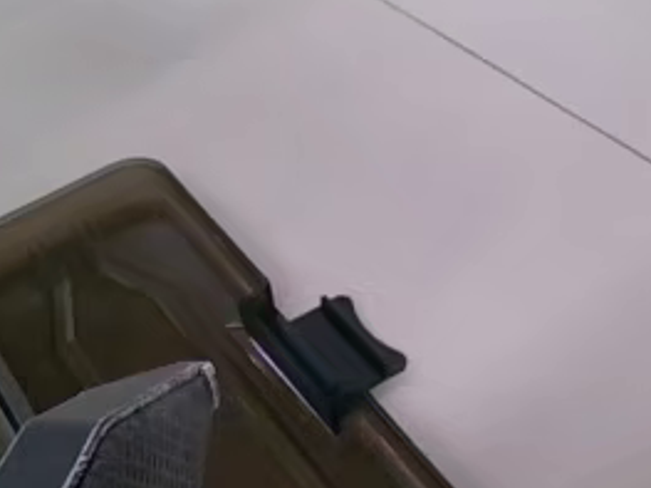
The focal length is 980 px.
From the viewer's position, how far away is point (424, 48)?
15.01 inches

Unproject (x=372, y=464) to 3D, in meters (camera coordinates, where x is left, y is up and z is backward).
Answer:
(-0.012, -0.055, -0.242)

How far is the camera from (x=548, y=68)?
36.4 centimetres

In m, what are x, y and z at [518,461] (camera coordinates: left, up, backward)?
(-0.050, -0.056, -0.243)

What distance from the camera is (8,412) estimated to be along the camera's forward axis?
0.887 ft

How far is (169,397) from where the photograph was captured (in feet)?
0.29

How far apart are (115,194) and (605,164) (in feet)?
0.53

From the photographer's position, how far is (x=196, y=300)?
0.29 m

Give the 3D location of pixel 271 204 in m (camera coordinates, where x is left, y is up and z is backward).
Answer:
(0.017, 0.013, -0.328)

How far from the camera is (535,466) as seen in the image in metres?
0.24

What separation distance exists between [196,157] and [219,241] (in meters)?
0.05

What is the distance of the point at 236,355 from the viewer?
275 mm

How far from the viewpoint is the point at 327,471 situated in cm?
24.3

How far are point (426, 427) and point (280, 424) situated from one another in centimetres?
3.8

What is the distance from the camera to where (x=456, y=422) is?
10.04 inches

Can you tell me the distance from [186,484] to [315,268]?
21.1 cm
